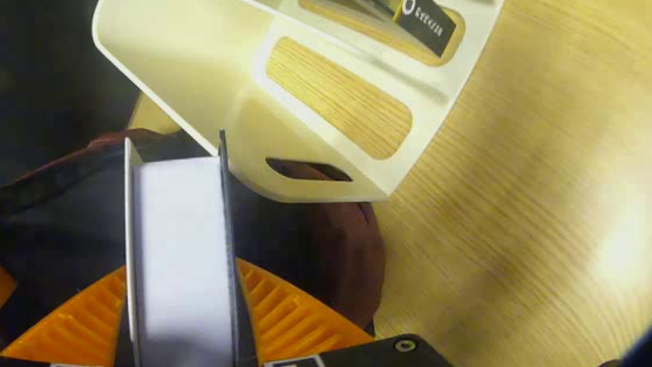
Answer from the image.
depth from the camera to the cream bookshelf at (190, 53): 30.3 centimetres
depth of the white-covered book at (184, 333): 11.2 centimetres
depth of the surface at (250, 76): 36.2 centimetres
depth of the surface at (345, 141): 32.0 centimetres
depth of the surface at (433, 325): 28.1 centimetres
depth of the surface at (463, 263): 27.2 centimetres
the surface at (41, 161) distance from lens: 46.6 centimetres
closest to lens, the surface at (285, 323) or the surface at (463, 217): the surface at (285, 323)
